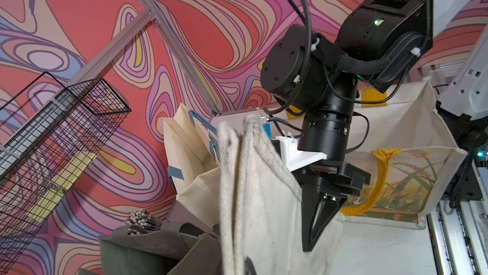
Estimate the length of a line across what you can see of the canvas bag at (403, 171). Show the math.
Actual size: about 27.4 cm
Edges: (398, 226), (413, 82)
Size in the image = sqrt((413 - 398)^2 + (226 - 82)^2) = 145 px
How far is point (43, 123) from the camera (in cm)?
45.9
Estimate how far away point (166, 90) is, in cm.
80.1
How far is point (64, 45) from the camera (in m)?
0.531
